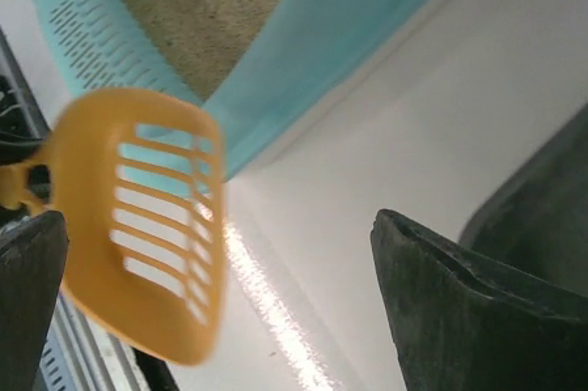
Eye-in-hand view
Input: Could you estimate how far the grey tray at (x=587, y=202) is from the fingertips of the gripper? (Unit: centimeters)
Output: About 29.0 centimeters
